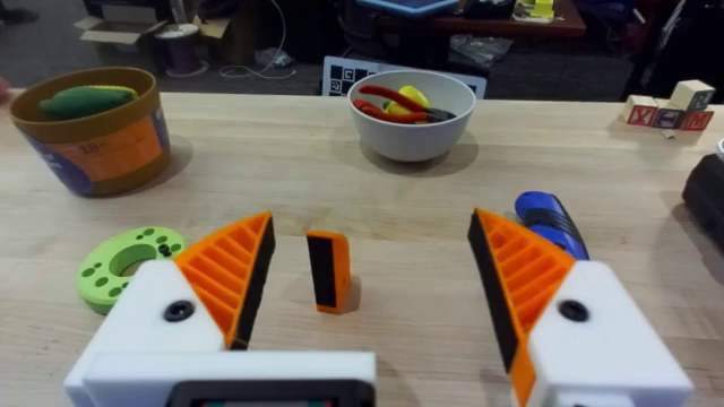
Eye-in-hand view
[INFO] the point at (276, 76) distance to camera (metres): 3.02
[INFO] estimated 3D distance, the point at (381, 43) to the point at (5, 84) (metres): 1.71
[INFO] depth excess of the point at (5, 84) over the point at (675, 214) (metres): 0.23
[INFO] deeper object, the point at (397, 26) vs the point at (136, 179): point at (397, 26)
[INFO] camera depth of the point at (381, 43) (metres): 2.12
